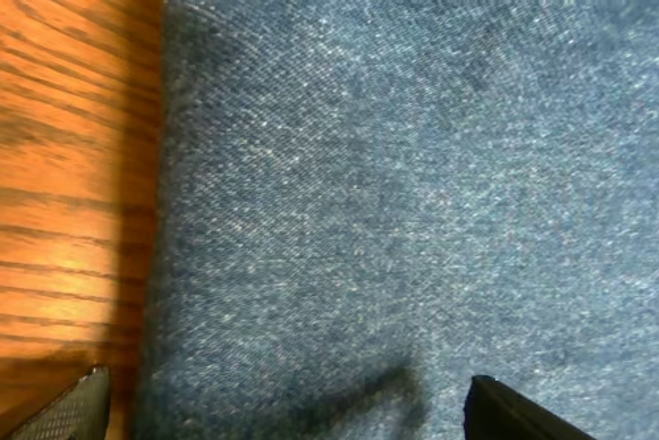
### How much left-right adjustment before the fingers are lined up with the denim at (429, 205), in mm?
Right: 37 millimetres

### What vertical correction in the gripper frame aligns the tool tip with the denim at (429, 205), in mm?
Up: 33 millimetres

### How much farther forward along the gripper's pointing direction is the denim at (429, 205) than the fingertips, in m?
~0.028 metres

